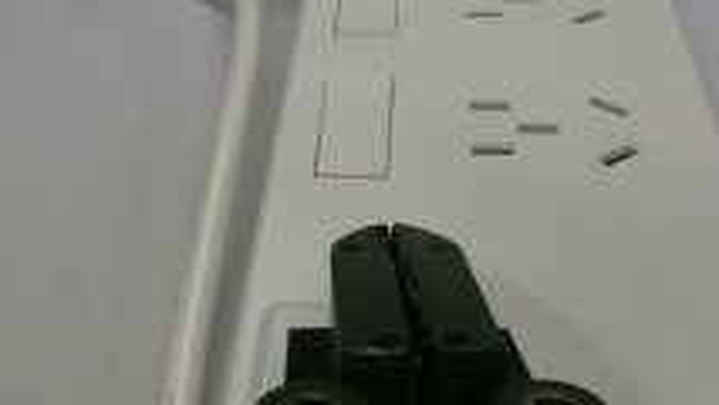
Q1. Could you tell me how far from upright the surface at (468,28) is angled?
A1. About 89 deg.

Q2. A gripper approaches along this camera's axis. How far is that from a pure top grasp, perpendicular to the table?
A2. About 42 deg.

